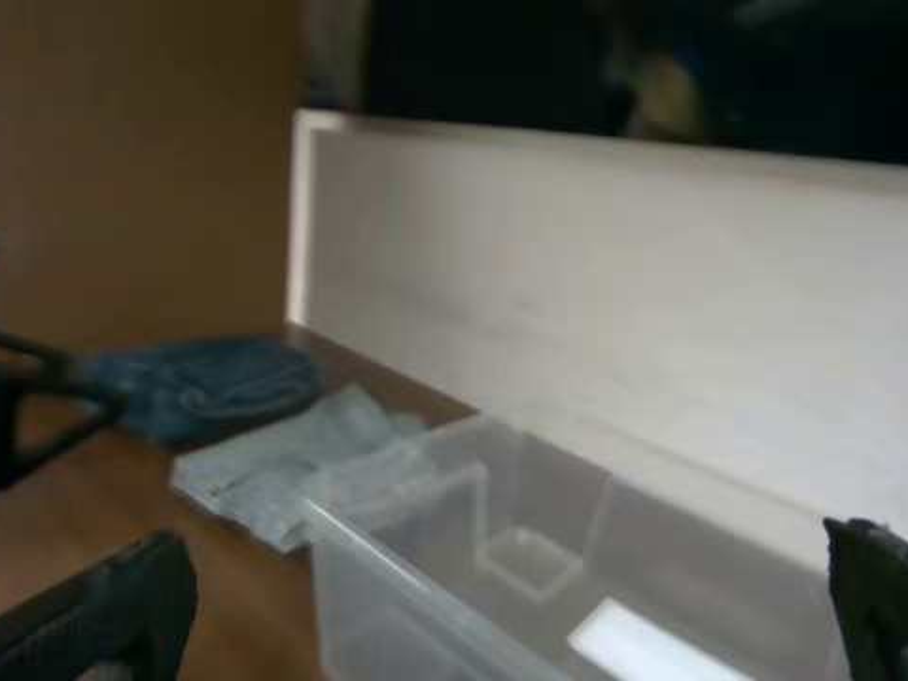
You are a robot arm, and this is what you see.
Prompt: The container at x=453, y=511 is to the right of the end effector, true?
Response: no

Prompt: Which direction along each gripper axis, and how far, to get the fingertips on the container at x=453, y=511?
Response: 2.9 centimeters left, then 26.2 centimeters down, then 32.1 centimeters forward

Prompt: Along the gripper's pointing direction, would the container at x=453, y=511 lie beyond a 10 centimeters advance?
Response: yes

